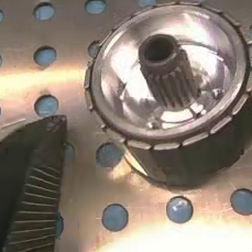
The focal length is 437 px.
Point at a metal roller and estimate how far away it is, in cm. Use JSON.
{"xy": [173, 92], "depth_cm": 9.0}
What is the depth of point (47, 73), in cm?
12.6
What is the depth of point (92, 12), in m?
0.135
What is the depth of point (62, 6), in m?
0.136
